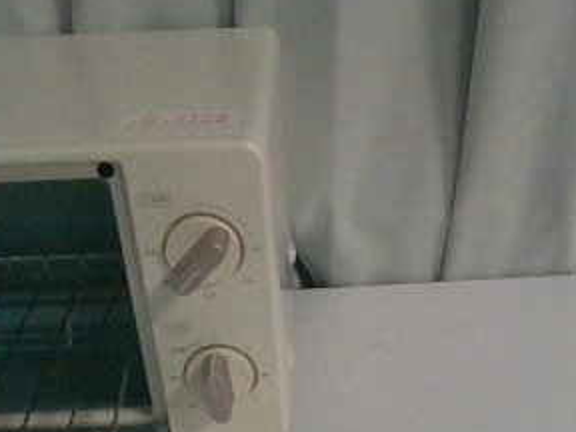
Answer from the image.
More than 10 inches between the camera and the point at column 505, row 427?
Answer:
Yes
From this vantage point, how far off is the point at column 211, row 209?
Answer:
14.1 inches
Kindly provide the distance between the point at column 255, row 269 and the point at column 517, row 263.
Answer:
12.2 inches
